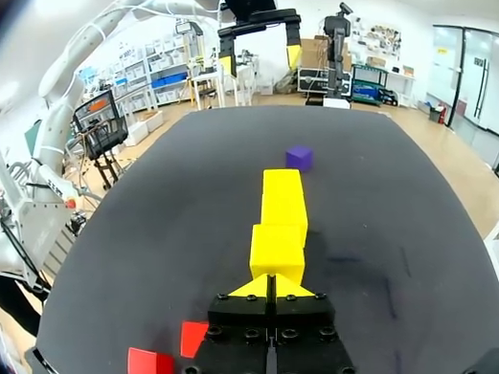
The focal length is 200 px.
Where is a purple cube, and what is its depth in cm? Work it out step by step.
Pixel: (299, 156)
Edge pixels: (286, 158), (311, 158)
Size in pixels = 311 - 286 = 25 px
Physical size ~ 4.0 cm
Depth = focal length * physical size / size in pixels = 200 * 4.0 / 25 = 32.0 cm
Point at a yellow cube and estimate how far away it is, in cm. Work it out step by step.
Pixel: (276, 252)
Edge pixels: (250, 251), (302, 255)
Size in pixels = sqrt((302 - 250)**2 + (255 - 251)**2) = 52 px
Physical size ~ 3.0 cm
Depth = focal length * physical size / size in pixels = 200 * 3.0 / 52 = 11.5 cm
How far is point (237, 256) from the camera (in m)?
0.210
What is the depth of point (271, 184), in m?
0.158
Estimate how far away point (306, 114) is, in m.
0.519
